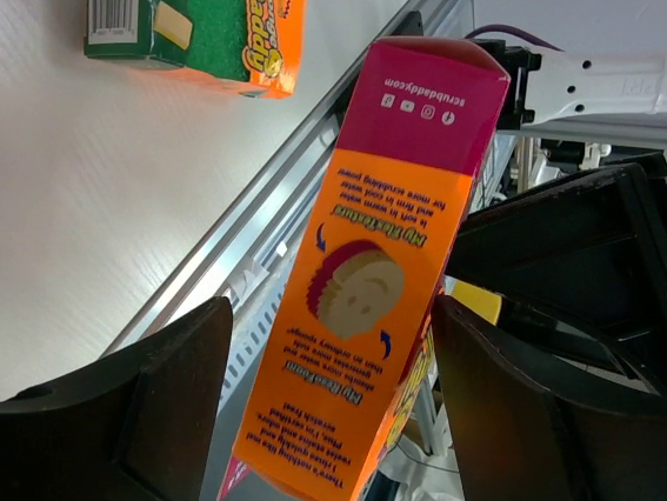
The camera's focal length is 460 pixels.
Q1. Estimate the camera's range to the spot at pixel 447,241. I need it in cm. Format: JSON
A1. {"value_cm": 12.5}

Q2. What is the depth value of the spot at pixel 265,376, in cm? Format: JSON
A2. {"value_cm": 14.0}

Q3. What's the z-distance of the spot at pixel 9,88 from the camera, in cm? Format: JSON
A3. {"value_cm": 19.9}

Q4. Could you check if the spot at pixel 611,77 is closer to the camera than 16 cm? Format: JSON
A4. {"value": false}

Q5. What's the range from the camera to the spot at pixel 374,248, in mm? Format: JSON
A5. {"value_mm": 129}

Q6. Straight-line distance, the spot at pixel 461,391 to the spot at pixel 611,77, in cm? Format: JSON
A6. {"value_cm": 38.7}

